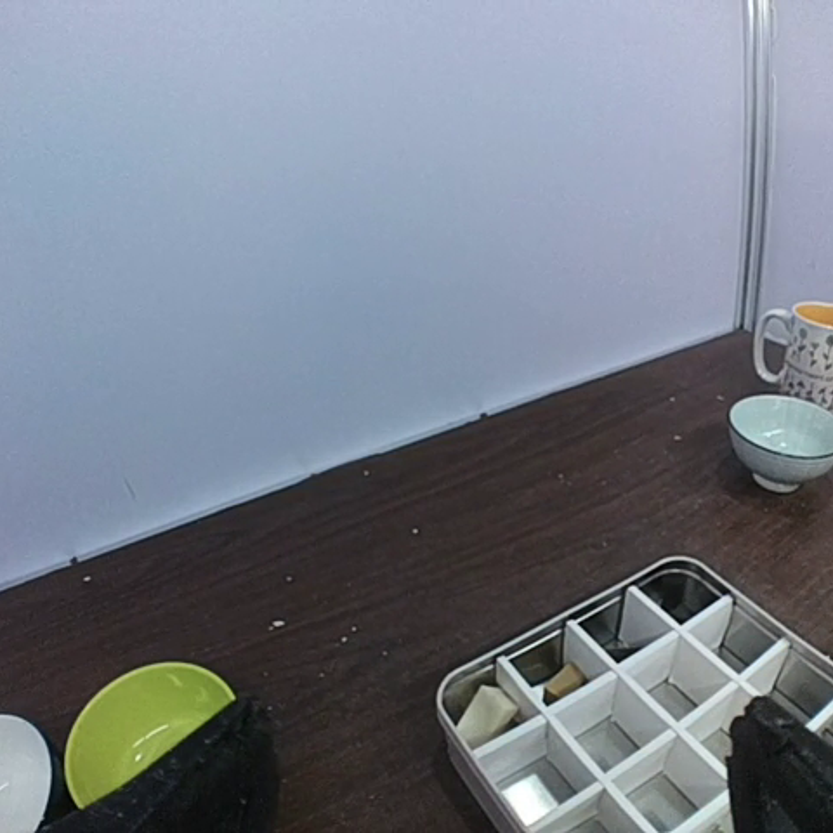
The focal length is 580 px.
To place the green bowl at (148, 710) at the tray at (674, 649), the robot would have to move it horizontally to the right in the image.
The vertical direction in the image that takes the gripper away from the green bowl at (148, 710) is up.
